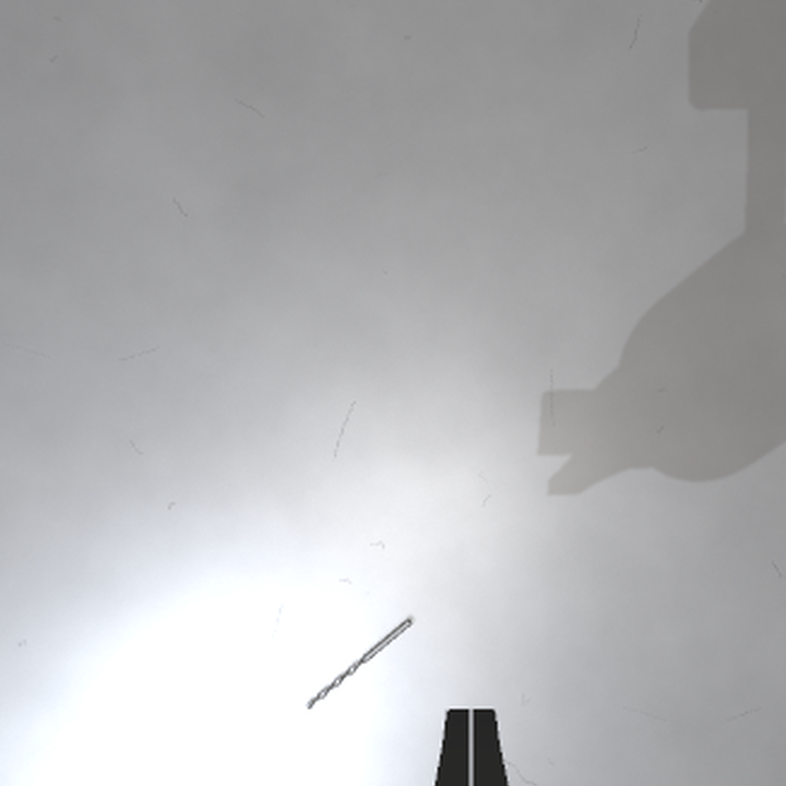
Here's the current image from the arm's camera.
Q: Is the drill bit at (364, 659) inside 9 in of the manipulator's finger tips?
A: Yes
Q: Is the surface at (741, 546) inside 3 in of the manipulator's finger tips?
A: No
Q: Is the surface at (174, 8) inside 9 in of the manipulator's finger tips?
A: No
